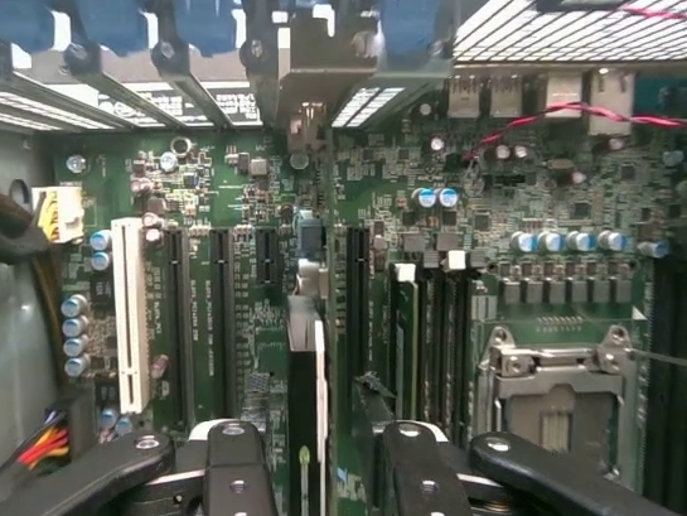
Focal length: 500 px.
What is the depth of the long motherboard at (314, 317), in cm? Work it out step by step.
Real span ≈ 26.9 cm
Endpoints: (70, 346), (651, 278)
Span in the image = √((651 − 70)² + (346 − 278)²) = 585 px
Distance from the camera = focal length × real span / span in the image = 500 × 26.9 / 585 = 23.0 cm
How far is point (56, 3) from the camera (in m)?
0.106
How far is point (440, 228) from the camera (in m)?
0.226
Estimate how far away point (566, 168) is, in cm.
22.1
